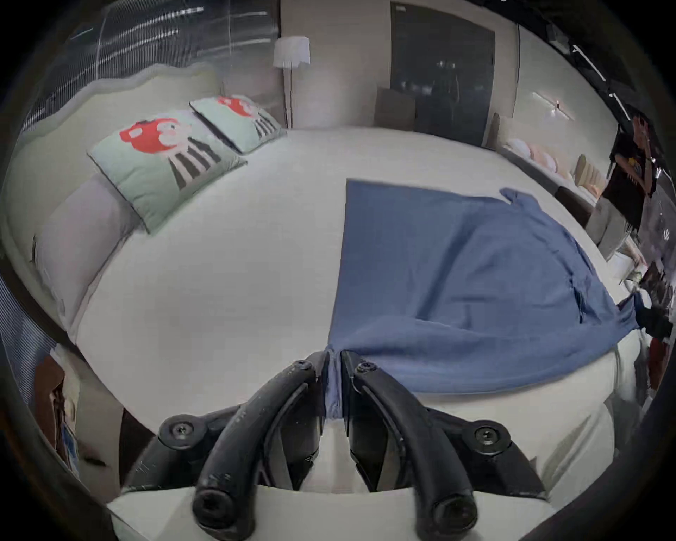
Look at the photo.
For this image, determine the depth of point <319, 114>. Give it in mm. about 2090 mm
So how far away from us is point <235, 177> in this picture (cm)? about 49.1 cm
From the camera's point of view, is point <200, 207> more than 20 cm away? yep
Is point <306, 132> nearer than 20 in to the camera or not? nope
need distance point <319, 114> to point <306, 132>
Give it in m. about 1.716 m
